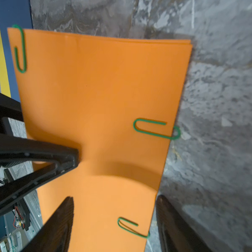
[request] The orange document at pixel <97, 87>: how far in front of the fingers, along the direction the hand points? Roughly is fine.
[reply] Something like 3 centimetres.
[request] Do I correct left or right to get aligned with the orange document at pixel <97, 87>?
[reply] That's left.
